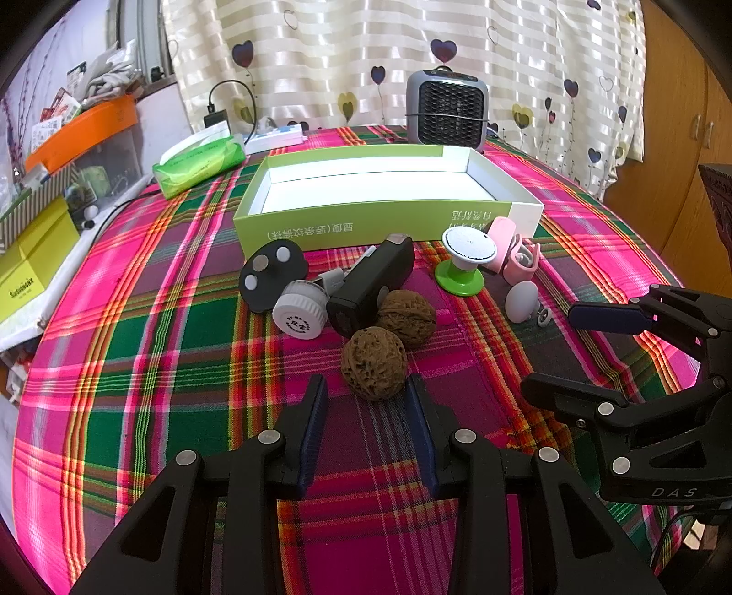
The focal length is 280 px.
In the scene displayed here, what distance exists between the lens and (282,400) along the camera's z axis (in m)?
0.124

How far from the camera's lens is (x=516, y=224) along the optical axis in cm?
20.0

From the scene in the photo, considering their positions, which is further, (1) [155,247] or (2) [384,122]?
(2) [384,122]

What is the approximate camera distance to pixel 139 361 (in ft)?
0.444

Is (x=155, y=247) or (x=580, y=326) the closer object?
(x=580, y=326)

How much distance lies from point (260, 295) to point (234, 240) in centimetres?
9.0

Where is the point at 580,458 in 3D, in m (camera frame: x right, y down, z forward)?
(0.106, 0.072, 0.094)

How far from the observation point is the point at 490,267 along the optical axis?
0.175m

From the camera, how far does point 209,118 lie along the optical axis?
0.349 meters

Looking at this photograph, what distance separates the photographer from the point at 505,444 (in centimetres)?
10.6

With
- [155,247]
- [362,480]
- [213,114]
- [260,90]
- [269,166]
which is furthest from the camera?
[260,90]

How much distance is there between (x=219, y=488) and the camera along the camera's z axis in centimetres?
6.1

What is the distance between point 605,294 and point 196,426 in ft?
0.969

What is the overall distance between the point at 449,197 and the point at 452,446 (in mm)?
245

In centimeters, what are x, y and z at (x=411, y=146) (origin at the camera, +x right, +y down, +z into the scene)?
(5.1, -18.4, 27.5)

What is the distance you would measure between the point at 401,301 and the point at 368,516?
96mm

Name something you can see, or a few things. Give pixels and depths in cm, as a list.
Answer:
- green tissue pack [199,165]: 30.6 cm
- pink case [515,256]: 17.1 cm
- grey fan heater [446,108]: 30.1 cm
- green-footed white knob [467,256]: 14.5 cm
- power strip [275,137]: 39.8 cm
- white round cap [300,316]: 13.3 cm

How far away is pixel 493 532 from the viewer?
41mm
